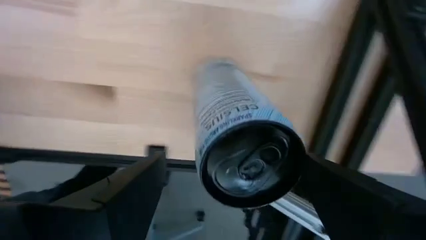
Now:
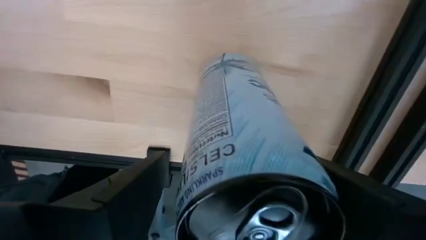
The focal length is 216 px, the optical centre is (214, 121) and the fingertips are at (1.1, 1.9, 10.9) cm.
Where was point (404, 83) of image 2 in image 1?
[354, 82]
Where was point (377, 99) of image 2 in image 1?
[335, 95]
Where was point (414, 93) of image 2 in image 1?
[364, 90]
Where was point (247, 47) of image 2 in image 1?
[232, 58]
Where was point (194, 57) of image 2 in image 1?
[189, 67]
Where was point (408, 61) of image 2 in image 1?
[355, 66]
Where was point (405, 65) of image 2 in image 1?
[353, 68]
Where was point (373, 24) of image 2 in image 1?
[326, 39]
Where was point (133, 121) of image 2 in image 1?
[135, 122]
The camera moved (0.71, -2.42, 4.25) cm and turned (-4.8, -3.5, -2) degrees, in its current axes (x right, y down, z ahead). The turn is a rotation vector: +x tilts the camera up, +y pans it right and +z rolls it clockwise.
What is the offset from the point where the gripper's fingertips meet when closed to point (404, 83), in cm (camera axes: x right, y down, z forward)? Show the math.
Same point in image 1: (354, 82)
Lens distortion: small
Without the rotation = (354, 82) rotated by (4.8, 3.5, 2) degrees = (378, 66)
Parallax in x = 378 - 404 = -26 px
Pixels from centre = 378 - 214 = 164 px
Depth = (focal length * move right - pixels from centre * move ahead) / parallax = (216 * 0.71 - 164 * 4.25) / (-26) = (153.36 - 697) / (-26) = -543.64 / (-26) = 20.9 cm
Right of the camera: about 18.6 cm
Down from the camera: about -3.7 cm
From the fingertips = (right, down, depth) - fingertips = (18.6, -3.7, 20.9) - (1.1, 1.9, 10.9) = (17.5, -5.6, 10.0) cm
Is that point where the fingertips would close? no
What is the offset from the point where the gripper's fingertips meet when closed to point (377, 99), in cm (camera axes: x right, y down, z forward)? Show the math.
Same point in image 1: (335, 95)
Lens distortion: small
Without the rotation = (335, 95) rotated by (4.8, 3.5, 2) degrees = (356, 80)
Parallax in x = 356 - 377 = -21 px
Pixels from centre = 356 - 214 = 142 px
Depth = (focal length * move right - pixels from centre * move ahead) / parallax = (216 * 0.71 - 142 * 4.25) / (-21) = (153.36 - 603.5) / (-21) = -450.14 / (-21) = 21.4 cm
Right of the camera: about 16.4 cm
Down from the camera: about -2.2 cm
From the fingertips = (right, down, depth) - fingertips = (16.4, -2.2, 21.4) - (1.1, 1.9, 10.9) = (15.3, -4.1, 10.5) cm
Is that point where the fingertips would close? no
